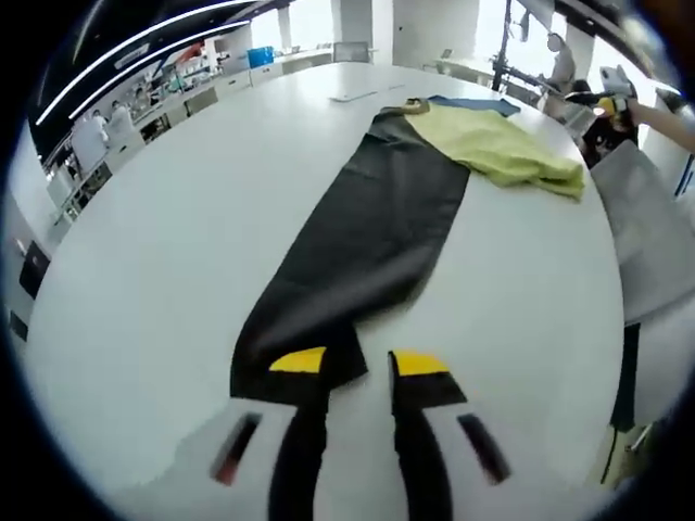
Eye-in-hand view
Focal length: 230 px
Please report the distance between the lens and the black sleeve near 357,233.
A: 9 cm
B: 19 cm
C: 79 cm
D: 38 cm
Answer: B
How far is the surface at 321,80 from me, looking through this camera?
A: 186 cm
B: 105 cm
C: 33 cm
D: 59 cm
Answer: D
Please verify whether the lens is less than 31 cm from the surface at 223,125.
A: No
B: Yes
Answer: A
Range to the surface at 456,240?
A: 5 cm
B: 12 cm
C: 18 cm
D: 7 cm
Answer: C
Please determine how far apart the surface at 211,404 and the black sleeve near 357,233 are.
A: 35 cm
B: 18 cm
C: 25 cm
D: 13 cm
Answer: B
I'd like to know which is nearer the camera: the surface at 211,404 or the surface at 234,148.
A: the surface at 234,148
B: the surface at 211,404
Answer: B
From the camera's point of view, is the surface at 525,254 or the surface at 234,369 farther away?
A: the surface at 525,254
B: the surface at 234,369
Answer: A
